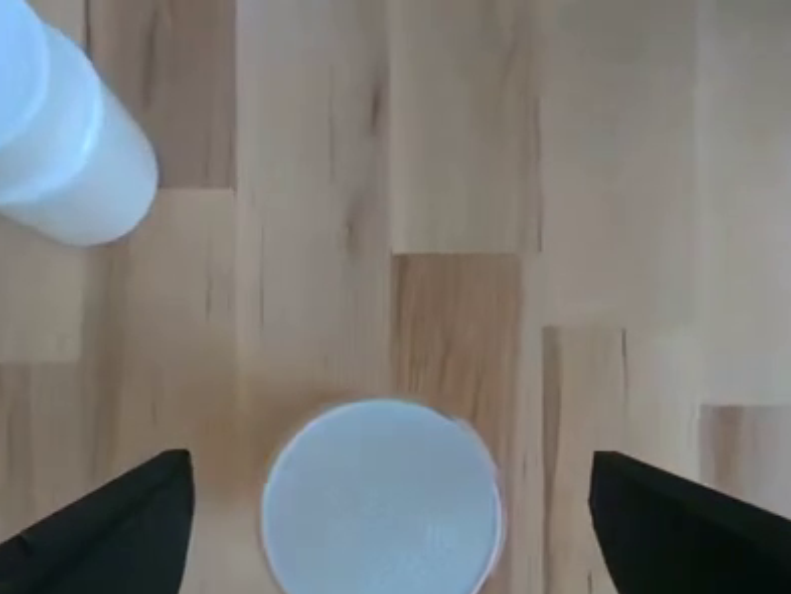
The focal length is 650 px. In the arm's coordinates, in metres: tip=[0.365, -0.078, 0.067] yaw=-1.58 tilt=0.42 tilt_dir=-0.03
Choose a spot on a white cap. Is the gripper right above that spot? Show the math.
White cap: pixel (379, 502)
Where the gripper would land: (397, 470)
Gap right in the picture ≈ -0.003 m
Gap up in the picture ≈ -0.006 m
Picture right, in the arm's axes = (cos(yaw), sin(yaw)) = (cos(-1.58), sin(-1.58)) = (-0.009, -1.000)
Picture up, in the arm's axes = (-sin(yaw), cos(yaw)) = (1.000, -0.009)
Move = gap right × picture right + gap up × picture up = -0.003 × (-0.009, -1.000) + (-0.006) × (1.000, -0.009) = (-0.006, 0.003) m
Goal = tip + move = (0.365, -0.078) + (-0.006, 0.003) = (0.359, -0.075) m
Length of the move = √((-0.006)² + 0.003²) = 0.007 m
Lined up (within 0.02 m)? 0.007 < 0.02, so yes
